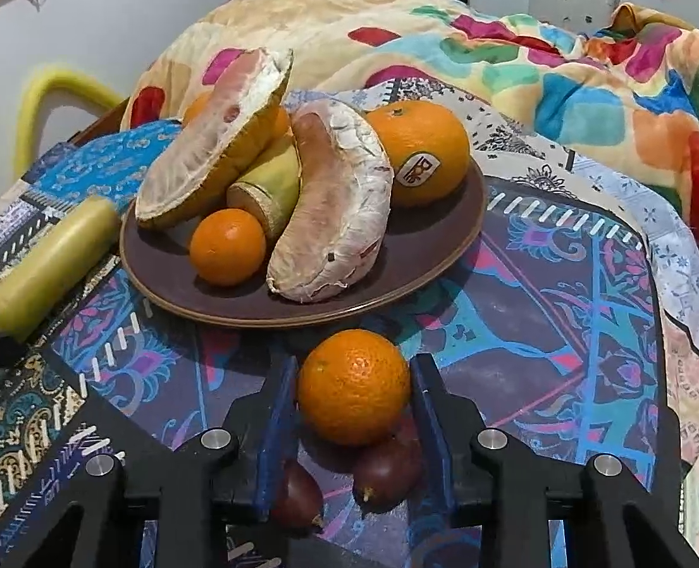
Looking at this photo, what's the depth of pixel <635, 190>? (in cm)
33.2
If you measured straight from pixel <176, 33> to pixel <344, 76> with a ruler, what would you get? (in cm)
145.3
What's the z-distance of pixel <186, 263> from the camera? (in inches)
7.1
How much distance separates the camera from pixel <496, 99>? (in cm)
40.2
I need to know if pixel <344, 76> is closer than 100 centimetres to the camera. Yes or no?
yes
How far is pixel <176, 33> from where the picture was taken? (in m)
1.325
